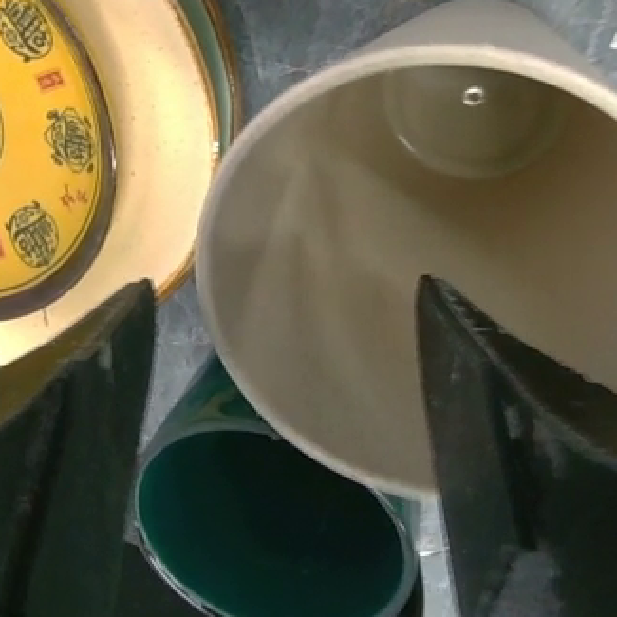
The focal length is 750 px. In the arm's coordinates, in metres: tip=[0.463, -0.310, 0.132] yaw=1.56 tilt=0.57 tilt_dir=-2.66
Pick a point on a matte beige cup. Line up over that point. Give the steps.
Matte beige cup: at (462, 152)
Spot straight below the gripper: (303, 266)
Gap right in the picture ~ 0.026 m
Gap up in the picture ~ -0.004 m
Picture right, in the arm's axes = (cos(yaw), sin(yaw)) = (cos(1.56), sin(1.56)) = (0.011, 1.000)
Picture up, in the arm's axes = (-sin(yaw), cos(yaw)) = (-1.000, 0.011)
Move = gap right * picture right + gap up * picture up = 0.026 * (0.011, 1.000) + (-0.004) * (-1.000, 0.011) = (0.004, 0.026) m
New position = tip + move = (0.463, -0.310) + (0.004, 0.026) = (0.467, -0.284) m
Length of the move = sqrt(0.004**2 + 0.026**2) = 0.026 m
Lined up already (within 0.02 m)? 0.026 >= 0.02, so no
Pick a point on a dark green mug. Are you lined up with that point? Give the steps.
Dark green mug: at (289, 551)
Spot straight below the gripper: (303, 266)
Gap right in the picture ~ -0.018 m
Gap up in the picture ~ -0.140 m
Picture right, in the arm's axes = (cos(yaw), sin(yaw)) = (cos(1.56), sin(1.56)) = (0.011, 1.000)
Picture up, in the arm's axes = (-sin(yaw), cos(yaw)) = (-1.000, 0.011)
Move = gap right * picture right + gap up * picture up = -0.018 * (0.011, 1.000) + (-0.140) * (-1.000, 0.011) = (0.140, -0.020) m
New position = tip + move = (0.463, -0.310) + (0.140, -0.020) = (0.603, -0.330) m
Length of the move = sqrt(0.140**2 + (-0.020)**2) = 0.141 m
Lined up (within 0.02 m)? 0.141 >= 0.02, so no
